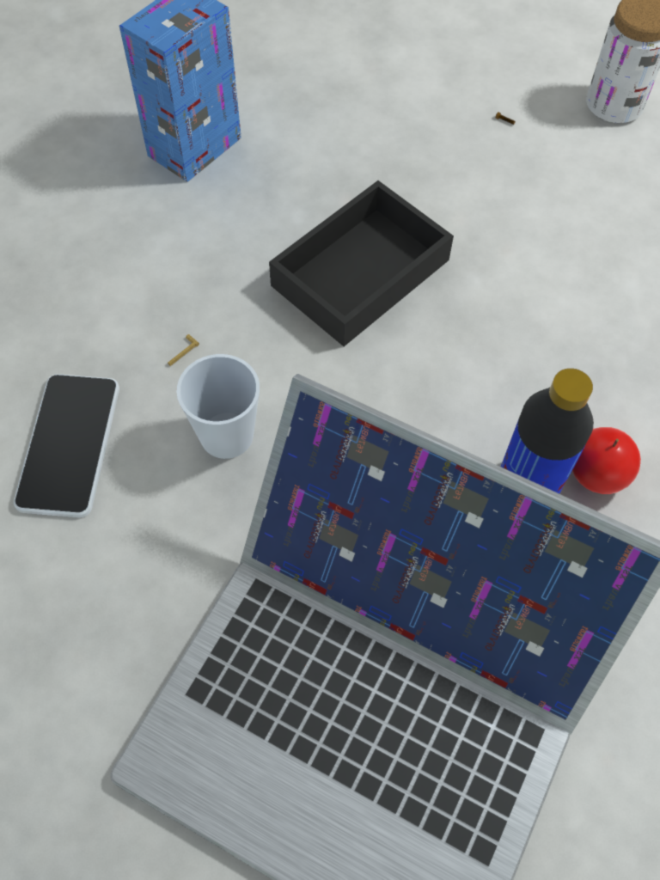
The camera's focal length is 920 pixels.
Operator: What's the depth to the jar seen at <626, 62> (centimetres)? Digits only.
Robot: 98.5
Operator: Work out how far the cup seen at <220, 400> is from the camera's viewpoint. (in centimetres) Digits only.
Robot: 85.1
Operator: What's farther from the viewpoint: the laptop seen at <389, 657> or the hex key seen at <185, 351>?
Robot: hex key
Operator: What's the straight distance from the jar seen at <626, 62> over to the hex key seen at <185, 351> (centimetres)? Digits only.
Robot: 56.6
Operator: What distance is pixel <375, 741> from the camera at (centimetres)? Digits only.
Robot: 71.7
